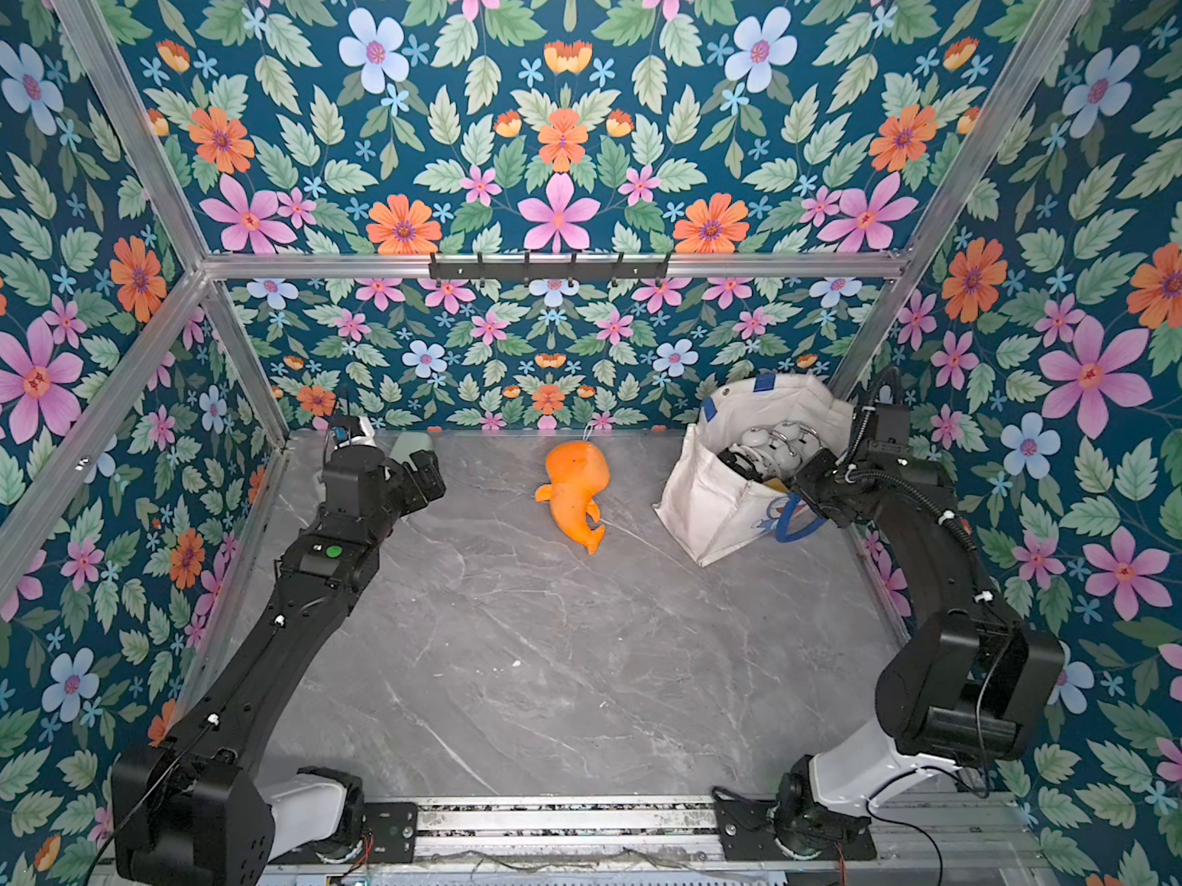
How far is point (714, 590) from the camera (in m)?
0.993
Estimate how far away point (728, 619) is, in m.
0.959
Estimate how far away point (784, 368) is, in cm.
113.8
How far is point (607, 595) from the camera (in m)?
0.989
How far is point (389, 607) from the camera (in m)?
0.983
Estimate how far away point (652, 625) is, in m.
0.955
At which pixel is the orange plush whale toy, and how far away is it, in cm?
(578, 471), 105.4 cm
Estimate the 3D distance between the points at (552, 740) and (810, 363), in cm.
87.7
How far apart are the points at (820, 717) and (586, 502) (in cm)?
51.0
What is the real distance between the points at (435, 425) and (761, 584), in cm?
74.3
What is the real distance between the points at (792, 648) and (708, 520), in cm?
25.3
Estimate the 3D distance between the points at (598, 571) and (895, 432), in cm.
51.5
